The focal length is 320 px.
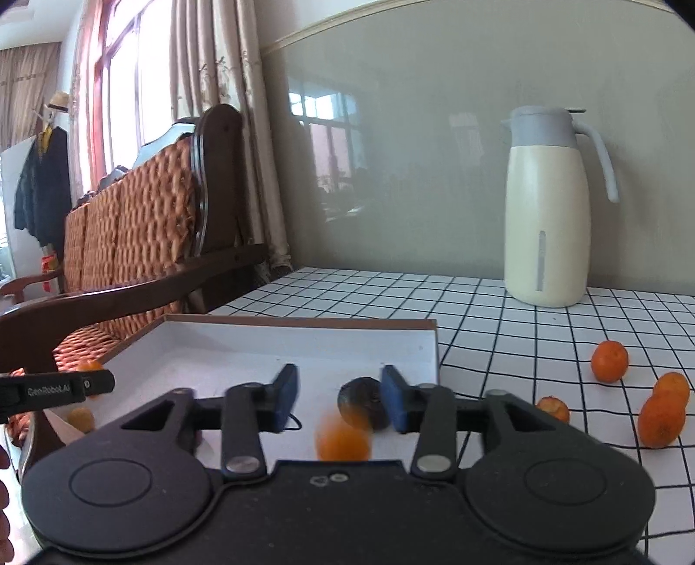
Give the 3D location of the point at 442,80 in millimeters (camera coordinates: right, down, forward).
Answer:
(178, -381, 462)

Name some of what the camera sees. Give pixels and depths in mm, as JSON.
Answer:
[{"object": "checked tablecloth", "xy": [500, 313], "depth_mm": 388}, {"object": "cream thermos jug", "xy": [550, 217], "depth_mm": 340}, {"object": "dark wrinkled fruit", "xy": [363, 405], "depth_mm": 219}]

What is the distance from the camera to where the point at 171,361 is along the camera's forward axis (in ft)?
1.137

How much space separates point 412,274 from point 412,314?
0.560ft

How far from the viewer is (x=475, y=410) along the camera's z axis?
0.276 feet

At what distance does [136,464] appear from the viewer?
49 millimetres

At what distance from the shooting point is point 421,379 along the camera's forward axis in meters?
0.272

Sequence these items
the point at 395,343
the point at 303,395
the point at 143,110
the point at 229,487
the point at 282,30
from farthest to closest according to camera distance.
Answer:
the point at 143,110 → the point at 282,30 → the point at 395,343 → the point at 303,395 → the point at 229,487

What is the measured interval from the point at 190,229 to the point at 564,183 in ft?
2.194

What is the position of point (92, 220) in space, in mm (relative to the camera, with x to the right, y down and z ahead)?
(-1008, -304, 1000)

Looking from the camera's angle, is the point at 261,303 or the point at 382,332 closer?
the point at 382,332

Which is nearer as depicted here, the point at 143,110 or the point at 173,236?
the point at 173,236

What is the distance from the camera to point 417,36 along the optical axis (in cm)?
44.8

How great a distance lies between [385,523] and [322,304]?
44.9cm

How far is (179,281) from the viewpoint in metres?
0.512

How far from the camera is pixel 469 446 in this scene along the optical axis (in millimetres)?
187

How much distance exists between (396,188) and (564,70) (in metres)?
0.398

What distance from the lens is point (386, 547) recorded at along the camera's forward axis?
0.123 ft
